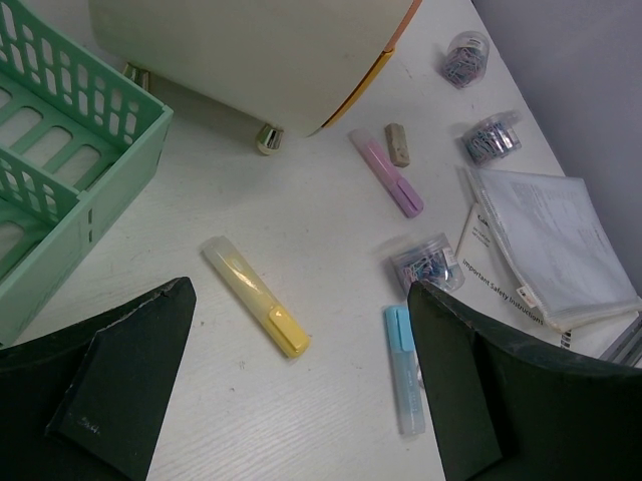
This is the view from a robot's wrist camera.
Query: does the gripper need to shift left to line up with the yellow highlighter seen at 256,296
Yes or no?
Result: yes
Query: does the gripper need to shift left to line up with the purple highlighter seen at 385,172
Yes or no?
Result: no
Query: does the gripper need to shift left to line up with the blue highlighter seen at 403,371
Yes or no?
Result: no
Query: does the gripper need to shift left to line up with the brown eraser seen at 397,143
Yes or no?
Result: no
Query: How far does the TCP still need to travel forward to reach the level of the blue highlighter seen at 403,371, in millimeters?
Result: 60 mm
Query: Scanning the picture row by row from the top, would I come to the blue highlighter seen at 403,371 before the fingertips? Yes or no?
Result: no
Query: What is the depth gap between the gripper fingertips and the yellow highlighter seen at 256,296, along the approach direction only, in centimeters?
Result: 8.8 cm
